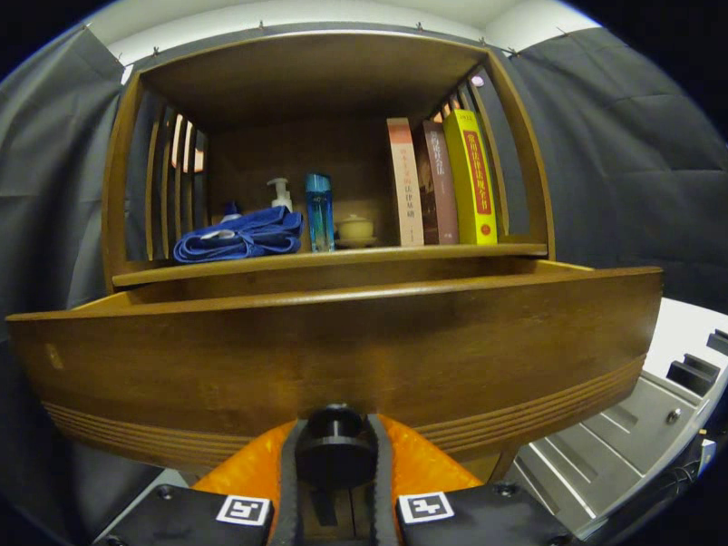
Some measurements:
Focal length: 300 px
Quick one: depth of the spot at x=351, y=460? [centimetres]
10.0 centimetres
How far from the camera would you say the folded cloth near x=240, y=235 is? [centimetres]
38.5 centimetres
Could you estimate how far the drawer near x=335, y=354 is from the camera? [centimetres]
13.9 centimetres
